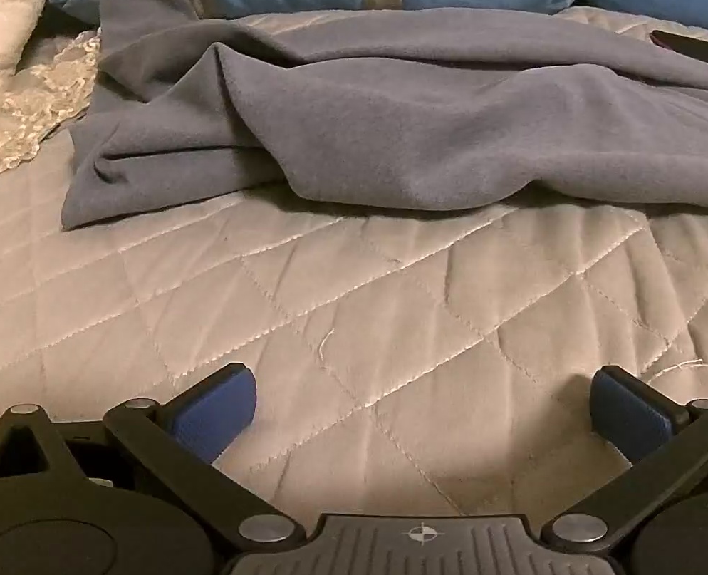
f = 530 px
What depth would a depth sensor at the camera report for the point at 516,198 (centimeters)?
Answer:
21.8 centimeters
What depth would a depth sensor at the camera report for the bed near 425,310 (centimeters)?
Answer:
18.0 centimeters
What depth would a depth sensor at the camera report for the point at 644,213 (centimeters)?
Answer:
20.2 centimeters
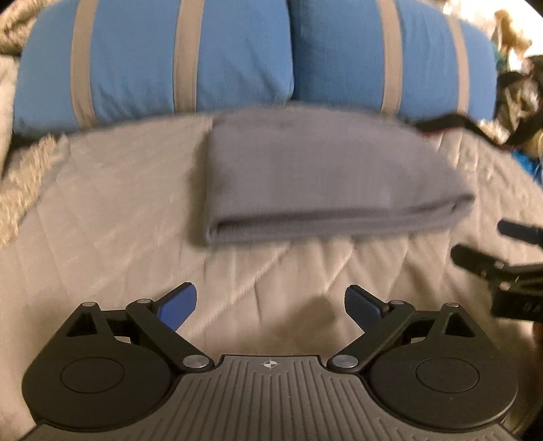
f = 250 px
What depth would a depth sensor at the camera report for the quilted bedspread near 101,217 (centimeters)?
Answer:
22.0 centimeters
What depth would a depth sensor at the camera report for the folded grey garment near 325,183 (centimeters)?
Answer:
20.0 centimeters
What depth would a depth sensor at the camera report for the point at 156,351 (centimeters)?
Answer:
6.6 centimeters
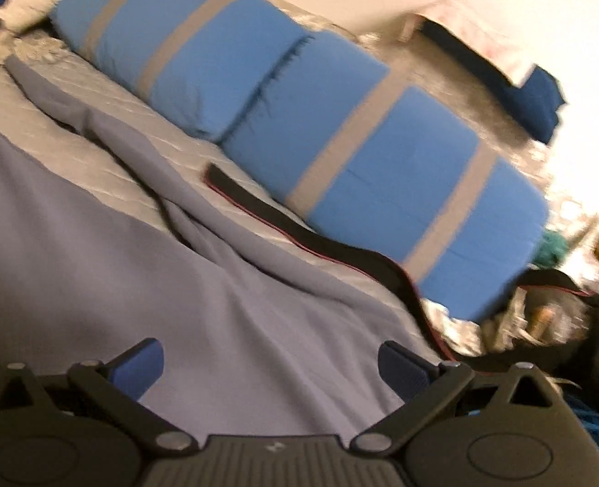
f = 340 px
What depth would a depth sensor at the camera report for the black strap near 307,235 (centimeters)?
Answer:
53.3 centimeters
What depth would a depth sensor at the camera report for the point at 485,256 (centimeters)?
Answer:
53.6 centimeters
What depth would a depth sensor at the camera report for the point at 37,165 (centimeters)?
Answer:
28.1 centimeters
